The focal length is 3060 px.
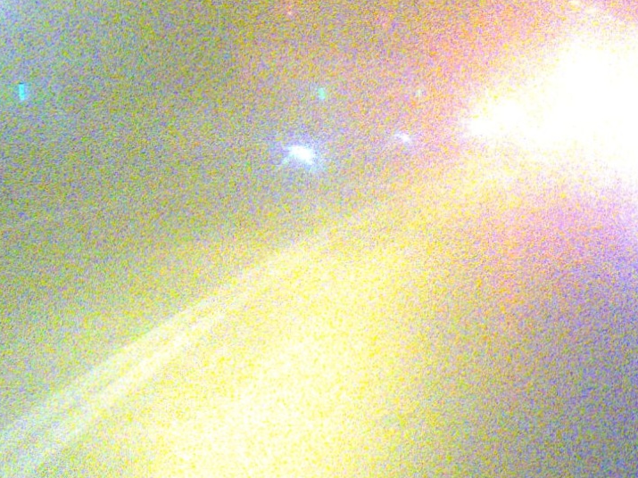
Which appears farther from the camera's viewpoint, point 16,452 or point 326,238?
point 326,238

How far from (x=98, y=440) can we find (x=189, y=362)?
364 centimetres

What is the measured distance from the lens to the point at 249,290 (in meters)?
23.2

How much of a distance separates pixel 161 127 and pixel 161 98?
63cm

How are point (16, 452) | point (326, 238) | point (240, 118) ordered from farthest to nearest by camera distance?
point (240, 118)
point (326, 238)
point (16, 452)

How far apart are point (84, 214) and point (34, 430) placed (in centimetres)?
2298

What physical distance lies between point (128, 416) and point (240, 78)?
2059 inches

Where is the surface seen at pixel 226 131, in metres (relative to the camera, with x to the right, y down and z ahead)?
(-1.96, -2.27, 64.87)

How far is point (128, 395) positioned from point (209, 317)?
4.83 metres

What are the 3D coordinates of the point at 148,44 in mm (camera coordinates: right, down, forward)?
(-3717, -4222, 66690)

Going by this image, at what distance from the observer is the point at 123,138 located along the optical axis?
203 feet

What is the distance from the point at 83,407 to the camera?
14.6 m

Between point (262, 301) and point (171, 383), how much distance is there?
19.3 ft

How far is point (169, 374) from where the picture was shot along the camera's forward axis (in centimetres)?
1642

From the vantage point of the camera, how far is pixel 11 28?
149 ft

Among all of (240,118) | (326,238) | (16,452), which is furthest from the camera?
(240,118)

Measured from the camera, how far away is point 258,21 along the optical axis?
66.6 metres

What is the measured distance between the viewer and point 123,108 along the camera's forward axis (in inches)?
2432

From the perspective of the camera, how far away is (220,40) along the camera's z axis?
66.4m

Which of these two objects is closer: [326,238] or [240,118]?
[326,238]

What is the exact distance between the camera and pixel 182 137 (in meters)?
63.4

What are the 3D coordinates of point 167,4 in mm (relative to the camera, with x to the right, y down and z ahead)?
(-3292, -5054, 66382)
